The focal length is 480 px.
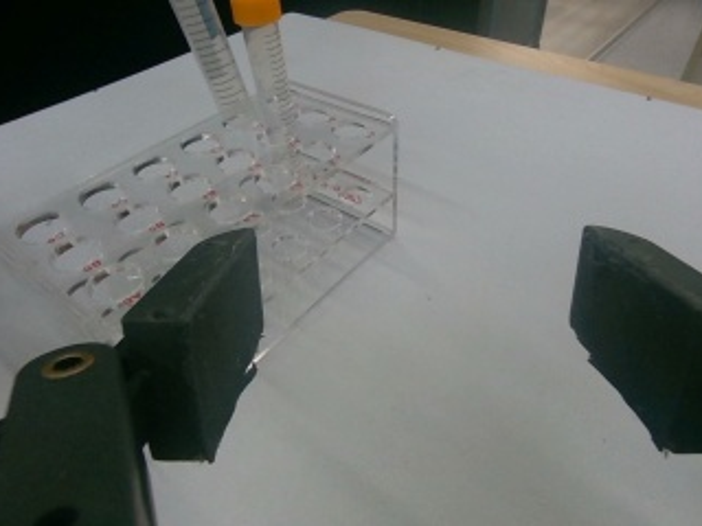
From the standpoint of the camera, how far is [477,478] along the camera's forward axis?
17.2 centimetres

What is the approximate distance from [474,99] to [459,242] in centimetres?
17.4

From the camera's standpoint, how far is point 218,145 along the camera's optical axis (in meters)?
0.219

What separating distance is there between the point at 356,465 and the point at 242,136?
0.151 meters

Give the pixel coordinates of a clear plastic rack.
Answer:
[194, 207]

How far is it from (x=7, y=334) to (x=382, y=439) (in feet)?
0.613

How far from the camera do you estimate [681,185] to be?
28.6 centimetres

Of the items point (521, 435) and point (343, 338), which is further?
point (343, 338)

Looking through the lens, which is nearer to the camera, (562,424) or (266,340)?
(562,424)

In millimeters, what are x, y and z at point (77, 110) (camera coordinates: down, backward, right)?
(-125, -404, -223)

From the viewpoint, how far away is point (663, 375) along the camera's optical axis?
74 mm

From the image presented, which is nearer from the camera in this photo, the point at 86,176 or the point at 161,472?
the point at 161,472

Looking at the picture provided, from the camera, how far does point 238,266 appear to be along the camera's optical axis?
9.0 cm

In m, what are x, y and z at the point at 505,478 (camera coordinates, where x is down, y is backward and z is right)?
(0.080, -0.172, 0.057)

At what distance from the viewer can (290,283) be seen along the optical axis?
0.247 meters

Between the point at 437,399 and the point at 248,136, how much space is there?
0.476 feet

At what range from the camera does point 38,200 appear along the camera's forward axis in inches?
12.44

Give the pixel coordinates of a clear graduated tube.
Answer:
[207, 55]

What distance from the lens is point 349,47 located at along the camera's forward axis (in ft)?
1.557
